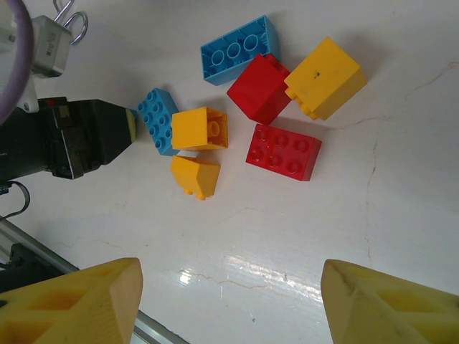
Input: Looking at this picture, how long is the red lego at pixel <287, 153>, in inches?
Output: Approximately 2.0 inches.
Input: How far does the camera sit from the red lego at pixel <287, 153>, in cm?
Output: Approximately 20.4 centimeters.
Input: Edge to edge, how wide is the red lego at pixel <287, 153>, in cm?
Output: Approximately 3.1 centimeters.
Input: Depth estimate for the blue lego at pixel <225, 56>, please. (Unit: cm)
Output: Approximately 23.4 centimeters.
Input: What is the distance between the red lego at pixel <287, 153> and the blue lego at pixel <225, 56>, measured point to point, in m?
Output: Approximately 0.099 meters.
